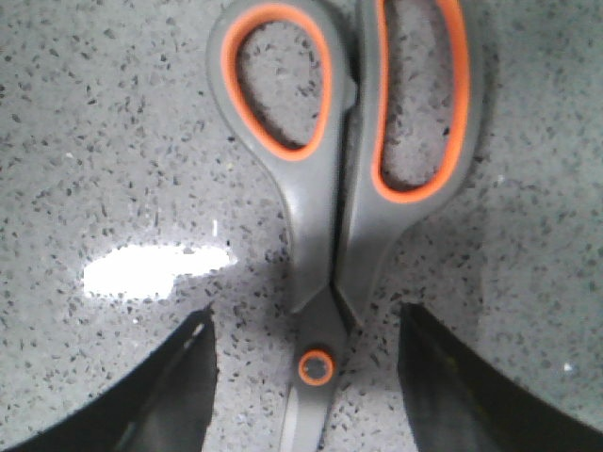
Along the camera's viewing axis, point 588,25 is 13.6 centimeters out.
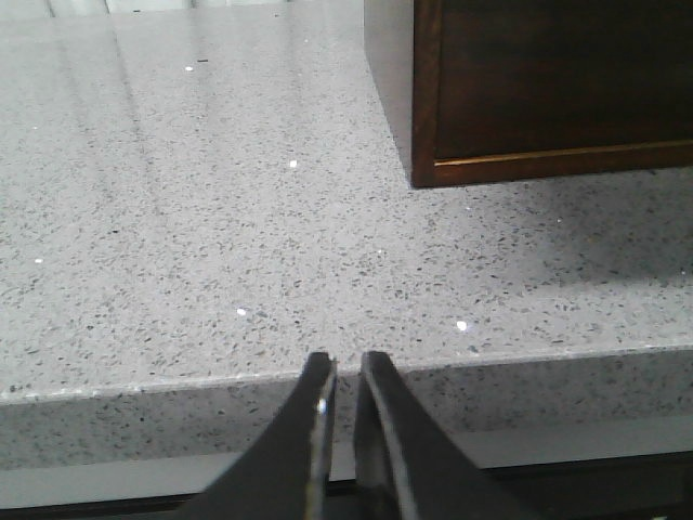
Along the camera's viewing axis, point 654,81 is 24.9 centimeters out.
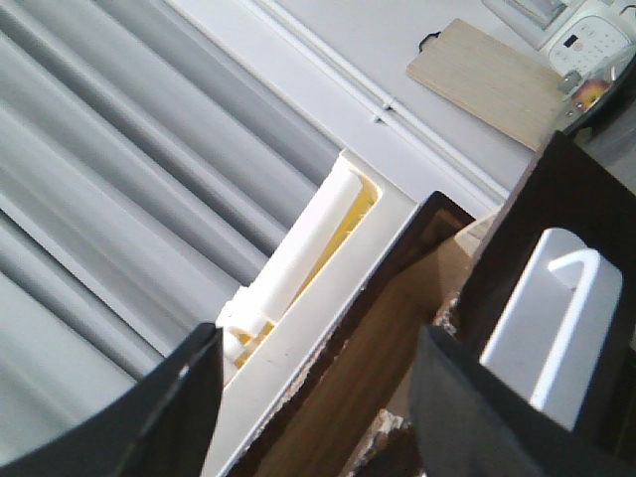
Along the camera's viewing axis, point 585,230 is 23.8 centimeters out.
